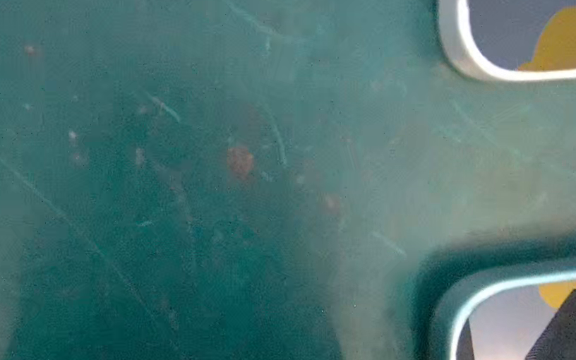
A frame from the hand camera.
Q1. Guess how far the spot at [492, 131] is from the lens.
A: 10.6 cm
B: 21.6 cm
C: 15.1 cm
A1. A

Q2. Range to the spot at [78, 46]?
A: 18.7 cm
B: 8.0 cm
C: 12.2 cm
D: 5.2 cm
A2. B

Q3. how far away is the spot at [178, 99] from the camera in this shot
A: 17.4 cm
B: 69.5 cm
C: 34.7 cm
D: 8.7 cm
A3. D

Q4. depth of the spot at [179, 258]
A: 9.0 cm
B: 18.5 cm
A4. A

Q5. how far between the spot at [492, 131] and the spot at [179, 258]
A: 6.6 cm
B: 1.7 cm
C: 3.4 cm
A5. A

